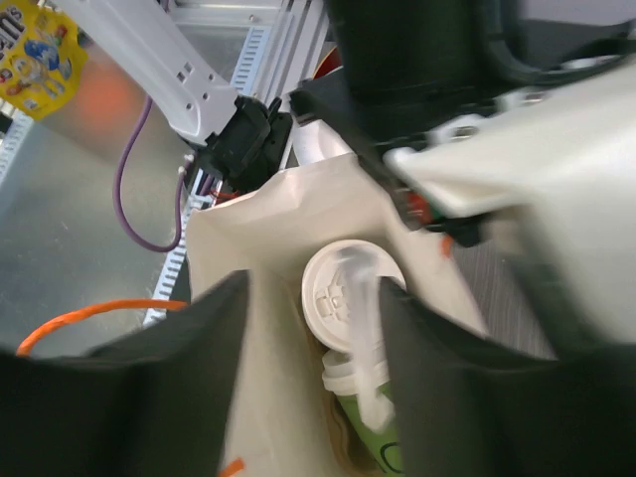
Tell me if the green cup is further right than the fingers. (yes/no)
Yes
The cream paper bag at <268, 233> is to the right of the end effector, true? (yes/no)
No
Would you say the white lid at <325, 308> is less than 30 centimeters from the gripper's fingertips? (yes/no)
Yes
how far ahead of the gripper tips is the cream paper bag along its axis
10.1 centimeters
